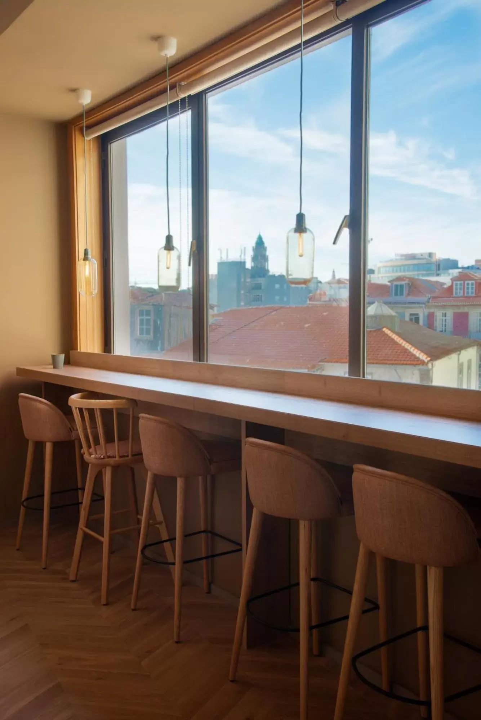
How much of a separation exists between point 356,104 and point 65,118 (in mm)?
2522

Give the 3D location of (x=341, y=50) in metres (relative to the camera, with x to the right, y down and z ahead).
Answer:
(0.45, -1.39, 2.79)

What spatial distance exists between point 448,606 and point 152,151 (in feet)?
10.5

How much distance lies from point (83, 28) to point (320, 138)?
1.27 meters

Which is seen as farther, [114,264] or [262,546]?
[114,264]

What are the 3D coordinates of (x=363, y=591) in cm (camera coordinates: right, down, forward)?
(37, 70, 187)

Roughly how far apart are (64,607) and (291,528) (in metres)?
1.21

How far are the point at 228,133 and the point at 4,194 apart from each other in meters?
1.74

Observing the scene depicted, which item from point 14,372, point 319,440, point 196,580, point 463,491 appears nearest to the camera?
point 463,491

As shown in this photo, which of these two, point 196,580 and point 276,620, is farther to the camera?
point 196,580

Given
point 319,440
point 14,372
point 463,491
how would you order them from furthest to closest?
1. point 14,372
2. point 319,440
3. point 463,491

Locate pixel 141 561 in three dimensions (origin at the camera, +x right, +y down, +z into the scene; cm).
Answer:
(-47, 96, 295)

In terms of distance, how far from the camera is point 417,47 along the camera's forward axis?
2408 mm

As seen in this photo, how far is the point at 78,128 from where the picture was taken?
440 centimetres

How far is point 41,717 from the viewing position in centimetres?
215

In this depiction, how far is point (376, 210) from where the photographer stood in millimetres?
2615

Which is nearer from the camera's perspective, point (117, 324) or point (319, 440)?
point (319, 440)

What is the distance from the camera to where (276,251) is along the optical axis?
3188 millimetres

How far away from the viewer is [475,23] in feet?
7.29

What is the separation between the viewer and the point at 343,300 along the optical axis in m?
2.80

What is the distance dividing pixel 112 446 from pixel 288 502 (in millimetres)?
1458

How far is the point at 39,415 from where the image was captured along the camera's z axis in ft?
11.6

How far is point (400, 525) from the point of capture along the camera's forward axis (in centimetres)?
167
